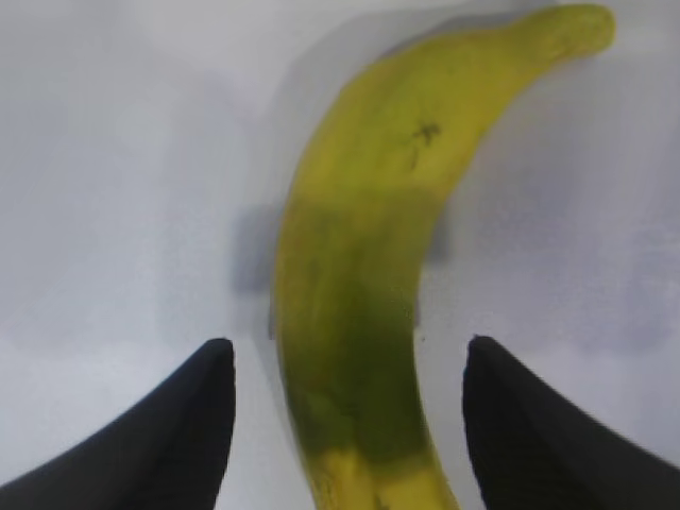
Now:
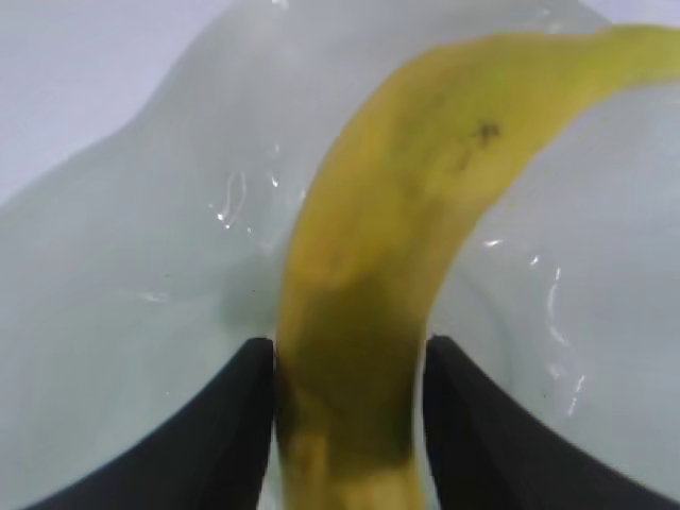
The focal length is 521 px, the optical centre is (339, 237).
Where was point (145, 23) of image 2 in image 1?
out of view
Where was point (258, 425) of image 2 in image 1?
on the gripper
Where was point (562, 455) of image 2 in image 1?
on the gripper
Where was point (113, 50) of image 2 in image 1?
out of view
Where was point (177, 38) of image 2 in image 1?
out of view
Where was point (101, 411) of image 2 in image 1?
out of view
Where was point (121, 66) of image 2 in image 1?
out of view
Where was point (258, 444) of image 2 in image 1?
on the gripper
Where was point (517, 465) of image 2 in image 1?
on the gripper
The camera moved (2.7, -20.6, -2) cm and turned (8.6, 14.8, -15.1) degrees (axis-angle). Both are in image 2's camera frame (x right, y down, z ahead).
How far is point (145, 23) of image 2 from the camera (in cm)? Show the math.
Same point in image 1: out of view, so can't triangulate
Estimated depth: about 14.5 cm
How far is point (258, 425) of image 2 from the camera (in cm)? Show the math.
Same point in image 1: it moves with the camera, so can't triangulate
Estimated depth: about 10.0 cm
